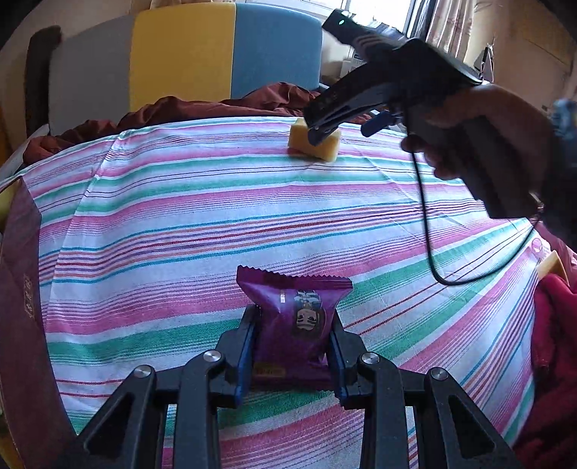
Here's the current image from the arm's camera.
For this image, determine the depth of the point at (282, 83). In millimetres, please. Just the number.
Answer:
521
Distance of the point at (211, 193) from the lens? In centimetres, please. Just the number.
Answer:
19.3
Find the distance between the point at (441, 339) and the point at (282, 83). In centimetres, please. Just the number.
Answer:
62.5
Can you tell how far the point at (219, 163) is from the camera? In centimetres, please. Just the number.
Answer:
23.3
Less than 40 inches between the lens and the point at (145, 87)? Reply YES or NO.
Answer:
YES
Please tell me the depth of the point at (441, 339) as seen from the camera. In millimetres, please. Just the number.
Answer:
126
